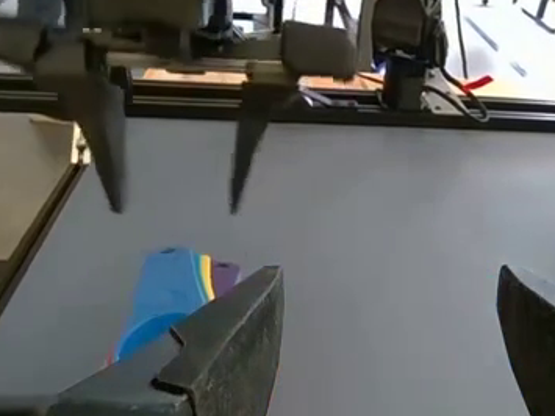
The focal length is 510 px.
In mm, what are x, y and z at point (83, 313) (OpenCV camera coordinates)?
(-148, 82, 422)

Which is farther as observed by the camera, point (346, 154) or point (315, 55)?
point (346, 154)

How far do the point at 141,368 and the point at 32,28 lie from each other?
23.2 centimetres

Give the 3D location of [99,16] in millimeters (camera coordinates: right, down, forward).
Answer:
(-80, -87, 248)

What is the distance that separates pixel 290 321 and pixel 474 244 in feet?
0.68

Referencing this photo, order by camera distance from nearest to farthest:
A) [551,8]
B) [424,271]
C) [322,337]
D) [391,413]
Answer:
[391,413]
[322,337]
[424,271]
[551,8]

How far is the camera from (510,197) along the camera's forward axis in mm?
550

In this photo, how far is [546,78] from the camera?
318.9 centimetres

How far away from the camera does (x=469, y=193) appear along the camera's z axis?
1.837ft

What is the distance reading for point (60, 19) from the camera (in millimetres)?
262

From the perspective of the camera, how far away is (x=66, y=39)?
259 mm

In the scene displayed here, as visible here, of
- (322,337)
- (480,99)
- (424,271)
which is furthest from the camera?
(480,99)

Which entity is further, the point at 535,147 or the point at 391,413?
the point at 535,147

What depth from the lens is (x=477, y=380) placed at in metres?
0.35

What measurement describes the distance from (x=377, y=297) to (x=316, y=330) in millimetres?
65

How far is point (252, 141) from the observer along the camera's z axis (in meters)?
0.28

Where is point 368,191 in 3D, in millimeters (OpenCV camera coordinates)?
(102, -18, 564)

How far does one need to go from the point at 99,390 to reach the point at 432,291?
398mm

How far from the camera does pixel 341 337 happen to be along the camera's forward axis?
0.39m

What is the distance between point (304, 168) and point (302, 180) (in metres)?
0.03

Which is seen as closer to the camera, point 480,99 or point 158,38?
point 158,38

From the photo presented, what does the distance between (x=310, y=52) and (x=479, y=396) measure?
10.00 inches

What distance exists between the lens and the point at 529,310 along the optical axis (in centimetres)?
8.5
